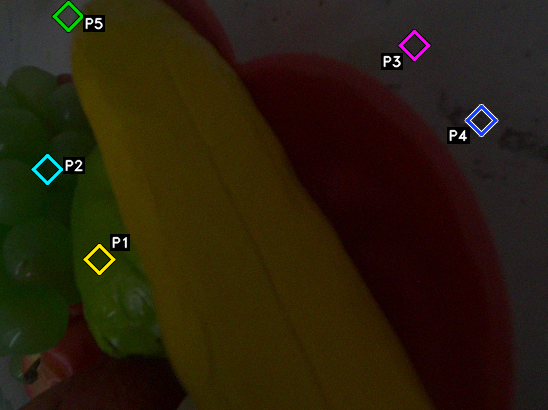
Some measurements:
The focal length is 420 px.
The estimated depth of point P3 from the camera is 0.119m.
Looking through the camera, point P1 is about 0.100m away.
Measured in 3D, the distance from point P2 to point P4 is 0.123m.
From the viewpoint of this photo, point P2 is 0.127m away.
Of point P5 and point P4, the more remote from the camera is point P5.
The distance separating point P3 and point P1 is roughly 0.099m.
